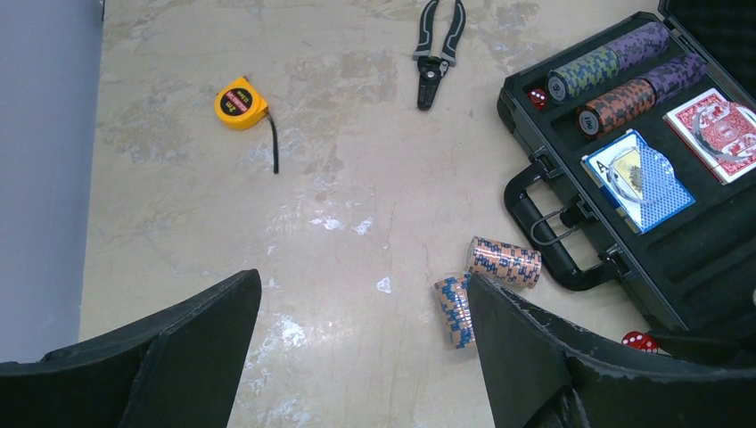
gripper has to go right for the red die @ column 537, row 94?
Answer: yes
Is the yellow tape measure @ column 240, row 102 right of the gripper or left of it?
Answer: left
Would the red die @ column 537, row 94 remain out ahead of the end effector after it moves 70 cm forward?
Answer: no
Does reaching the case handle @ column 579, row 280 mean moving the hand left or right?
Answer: right
